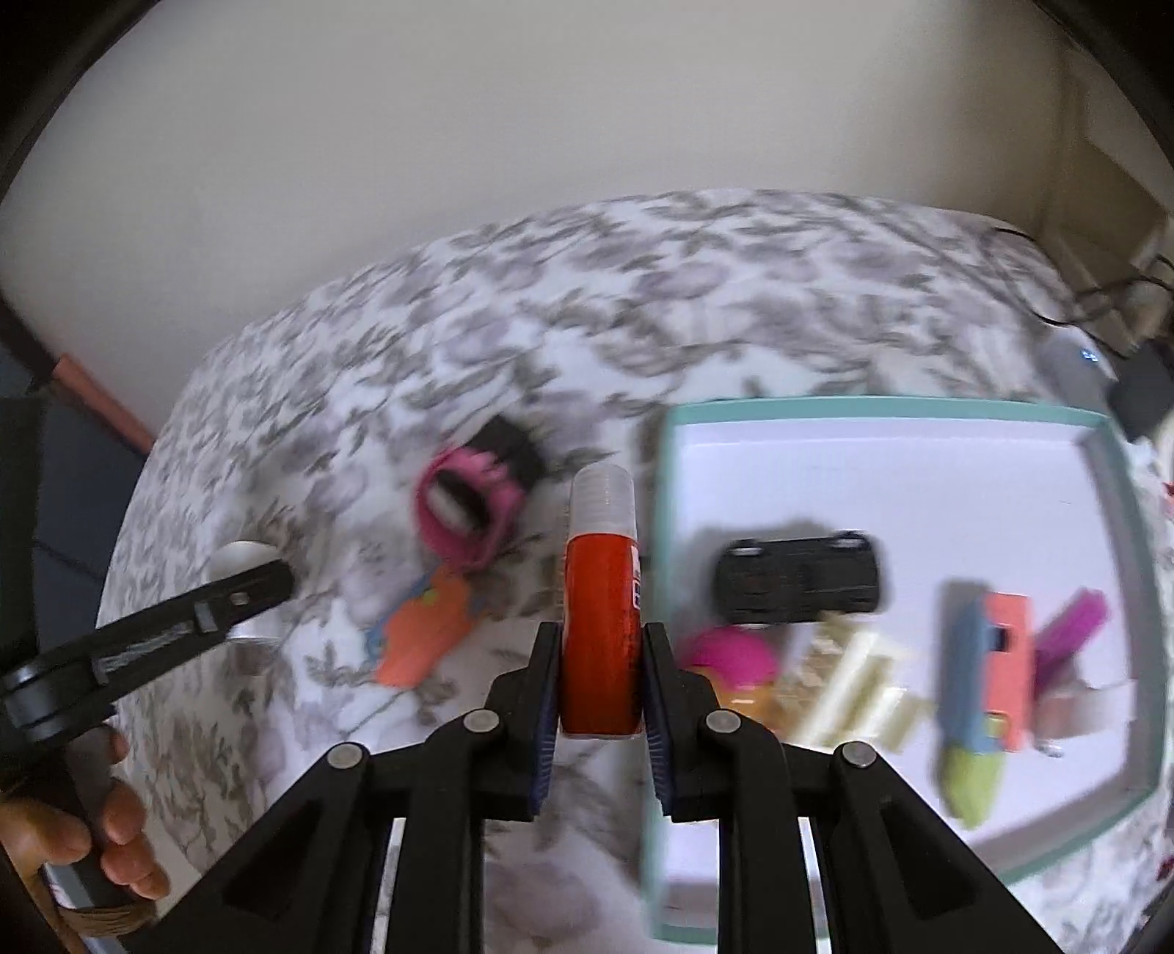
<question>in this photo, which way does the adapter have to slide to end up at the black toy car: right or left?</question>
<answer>Right</answer>
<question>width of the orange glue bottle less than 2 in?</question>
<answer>Yes</answer>
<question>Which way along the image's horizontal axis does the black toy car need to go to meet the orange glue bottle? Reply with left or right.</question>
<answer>Left</answer>
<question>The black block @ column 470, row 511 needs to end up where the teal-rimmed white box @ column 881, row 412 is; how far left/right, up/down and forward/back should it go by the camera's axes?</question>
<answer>Right: 7.9 in, up: 1.9 in, back: 0.9 in</answer>
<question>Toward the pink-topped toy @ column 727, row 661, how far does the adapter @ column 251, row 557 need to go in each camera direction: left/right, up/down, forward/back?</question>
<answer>Right: 7.8 in, down: 1.3 in, back: 0.5 in</answer>
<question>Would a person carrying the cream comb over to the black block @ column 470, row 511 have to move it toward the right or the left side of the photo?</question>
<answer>Left</answer>
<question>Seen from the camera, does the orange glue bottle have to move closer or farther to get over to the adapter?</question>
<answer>Farther</answer>
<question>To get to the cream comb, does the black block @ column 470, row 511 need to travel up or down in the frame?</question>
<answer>Down</answer>
